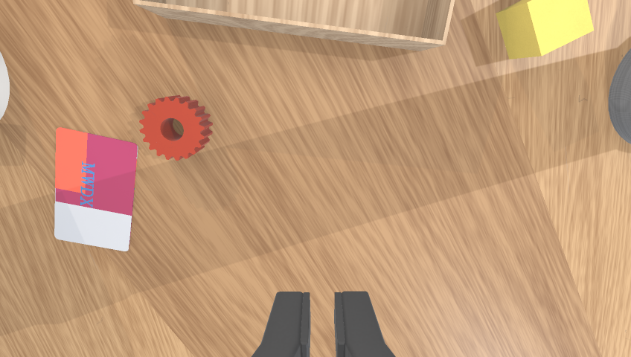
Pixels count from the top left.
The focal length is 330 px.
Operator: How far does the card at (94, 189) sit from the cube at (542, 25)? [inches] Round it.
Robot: 12 inches
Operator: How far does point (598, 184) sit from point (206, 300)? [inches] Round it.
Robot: 13 inches
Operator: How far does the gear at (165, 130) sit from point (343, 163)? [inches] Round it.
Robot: 5 inches
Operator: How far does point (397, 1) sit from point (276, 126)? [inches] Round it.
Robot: 4 inches
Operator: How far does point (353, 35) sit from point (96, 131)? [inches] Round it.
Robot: 7 inches
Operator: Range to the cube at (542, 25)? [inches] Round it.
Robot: 7 inches
